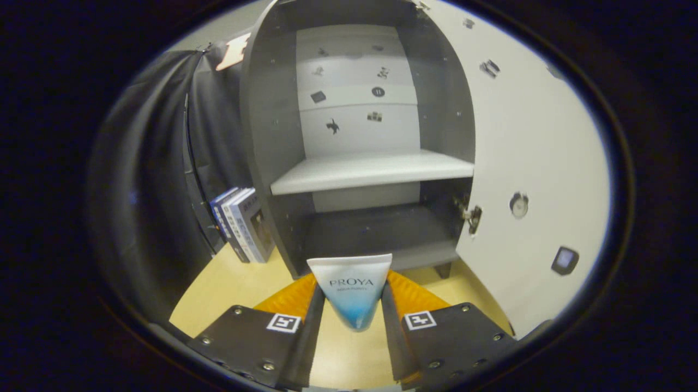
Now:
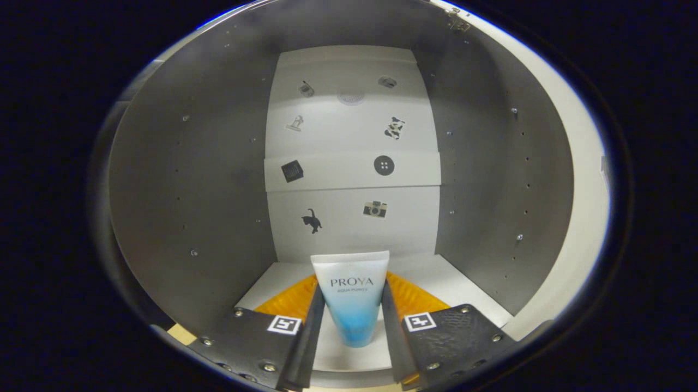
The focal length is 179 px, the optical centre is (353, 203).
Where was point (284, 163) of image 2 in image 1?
[312, 93]
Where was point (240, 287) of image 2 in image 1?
[290, 159]
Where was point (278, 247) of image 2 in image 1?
[308, 148]
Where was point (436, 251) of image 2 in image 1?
[419, 148]
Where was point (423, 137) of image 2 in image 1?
[402, 77]
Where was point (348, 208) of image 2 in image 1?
[356, 116]
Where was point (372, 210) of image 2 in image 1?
[372, 117]
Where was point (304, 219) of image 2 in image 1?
[327, 125]
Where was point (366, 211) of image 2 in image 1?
[369, 118]
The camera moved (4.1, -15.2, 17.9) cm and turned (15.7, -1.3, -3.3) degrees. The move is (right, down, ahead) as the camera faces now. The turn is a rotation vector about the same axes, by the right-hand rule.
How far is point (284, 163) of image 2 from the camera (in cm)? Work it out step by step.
Same point in image 1: (312, 93)
Lens distortion: too large to triangulate
Estimated depth ≈ 30.8 cm
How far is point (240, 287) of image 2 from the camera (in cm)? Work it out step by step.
Same point in image 1: (290, 159)
Lens distortion: too large to triangulate
Estimated depth ≈ 19.2 cm
